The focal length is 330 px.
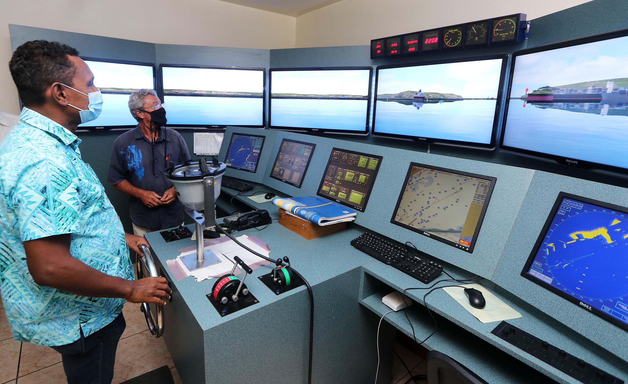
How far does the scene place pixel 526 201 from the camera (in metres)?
1.29

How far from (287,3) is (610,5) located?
151 inches

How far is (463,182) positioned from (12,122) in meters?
3.34

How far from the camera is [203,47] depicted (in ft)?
11.7

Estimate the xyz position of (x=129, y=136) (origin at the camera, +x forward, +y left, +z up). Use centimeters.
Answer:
(238, 133, 40)

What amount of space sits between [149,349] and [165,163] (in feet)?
4.26

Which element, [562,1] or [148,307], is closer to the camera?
[148,307]

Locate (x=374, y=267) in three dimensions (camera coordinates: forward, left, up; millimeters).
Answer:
(1543, -284, -353)

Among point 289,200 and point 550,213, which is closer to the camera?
point 550,213

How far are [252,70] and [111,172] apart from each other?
187 centimetres

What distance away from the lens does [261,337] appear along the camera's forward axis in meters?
1.25

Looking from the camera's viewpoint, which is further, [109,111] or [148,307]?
[109,111]

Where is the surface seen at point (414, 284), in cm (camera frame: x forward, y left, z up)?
(139, -43, -39)

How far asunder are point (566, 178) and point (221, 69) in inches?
129

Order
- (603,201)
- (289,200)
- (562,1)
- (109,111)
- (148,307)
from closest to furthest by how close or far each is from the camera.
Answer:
(603,201), (148,307), (289,200), (562,1), (109,111)

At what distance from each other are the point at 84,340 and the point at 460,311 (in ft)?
4.50

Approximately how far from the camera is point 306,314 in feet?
4.56

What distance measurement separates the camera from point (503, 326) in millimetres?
1130

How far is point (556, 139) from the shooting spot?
178 cm

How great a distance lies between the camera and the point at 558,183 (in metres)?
1.20

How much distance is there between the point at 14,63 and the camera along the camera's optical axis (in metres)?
1.02

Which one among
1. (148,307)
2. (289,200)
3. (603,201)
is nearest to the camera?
(603,201)

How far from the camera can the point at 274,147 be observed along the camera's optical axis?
282 cm
